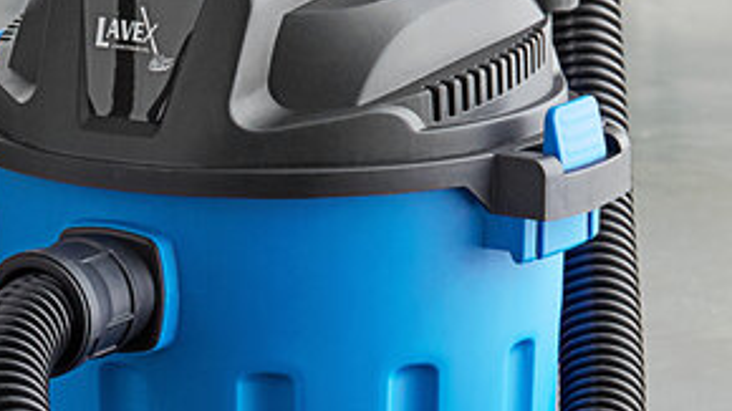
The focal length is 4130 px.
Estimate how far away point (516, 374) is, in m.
1.950
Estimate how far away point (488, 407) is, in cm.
192.0
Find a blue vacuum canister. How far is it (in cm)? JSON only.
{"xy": [278, 263], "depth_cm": 186.0}
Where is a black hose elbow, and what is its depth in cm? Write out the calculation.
Location: (97, 291)
Edges: (8, 258), (160, 316)
Span in the image = √((160 − 8)² + (316 − 258)²) = 163 px
Real span ≈ 7.3 cm
Depth = focal length × real span ÷ span in the image = 4130 × 7.3 ÷ 163 = 185.0 cm
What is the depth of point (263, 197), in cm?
184.0
